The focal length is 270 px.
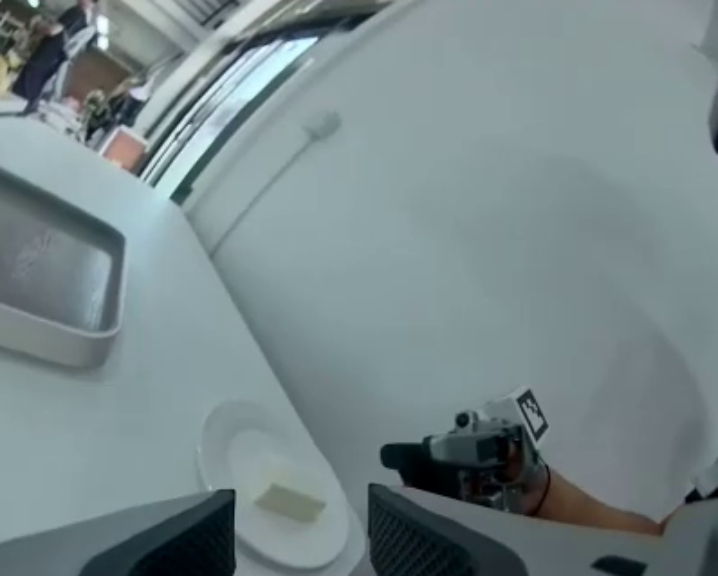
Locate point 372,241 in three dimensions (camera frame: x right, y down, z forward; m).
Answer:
(0.030, -0.102, 0.614)

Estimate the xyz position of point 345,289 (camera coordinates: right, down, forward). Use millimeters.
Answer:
(-28, 3, 586)

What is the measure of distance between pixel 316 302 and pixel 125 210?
44.8 centimetres

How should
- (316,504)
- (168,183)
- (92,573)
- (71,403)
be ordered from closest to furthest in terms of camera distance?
1. (92,573)
2. (71,403)
3. (316,504)
4. (168,183)

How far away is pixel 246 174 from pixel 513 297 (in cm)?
86.9

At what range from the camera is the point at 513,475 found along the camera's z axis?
0.800 ft

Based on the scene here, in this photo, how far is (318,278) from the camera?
2.036 feet

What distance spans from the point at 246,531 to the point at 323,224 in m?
0.64

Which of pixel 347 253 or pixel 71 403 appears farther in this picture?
pixel 347 253

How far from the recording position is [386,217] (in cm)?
62.6

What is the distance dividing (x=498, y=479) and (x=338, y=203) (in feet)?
2.10

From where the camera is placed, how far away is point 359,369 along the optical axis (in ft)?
1.66

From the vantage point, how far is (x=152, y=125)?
287.8 centimetres

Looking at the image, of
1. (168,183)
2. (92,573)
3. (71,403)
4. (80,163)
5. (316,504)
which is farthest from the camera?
(168,183)

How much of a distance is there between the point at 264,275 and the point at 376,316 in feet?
1.06

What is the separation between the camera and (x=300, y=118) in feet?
2.98

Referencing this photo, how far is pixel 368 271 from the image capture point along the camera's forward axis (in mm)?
586

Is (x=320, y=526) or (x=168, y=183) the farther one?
(x=168, y=183)

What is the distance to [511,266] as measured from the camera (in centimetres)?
49.5

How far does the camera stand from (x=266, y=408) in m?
0.26

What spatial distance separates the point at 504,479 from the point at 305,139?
0.95 metres

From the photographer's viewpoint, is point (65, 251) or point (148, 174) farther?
point (148, 174)

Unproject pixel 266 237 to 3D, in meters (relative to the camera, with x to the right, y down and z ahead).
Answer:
(-0.249, -0.147, 0.734)
